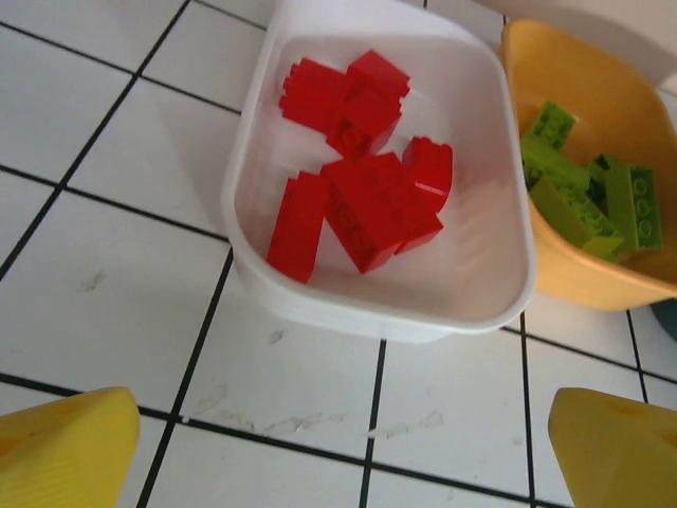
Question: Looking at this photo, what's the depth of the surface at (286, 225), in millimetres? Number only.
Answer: 224

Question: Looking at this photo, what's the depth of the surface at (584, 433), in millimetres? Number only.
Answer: 82

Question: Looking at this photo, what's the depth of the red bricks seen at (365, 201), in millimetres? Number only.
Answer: 246

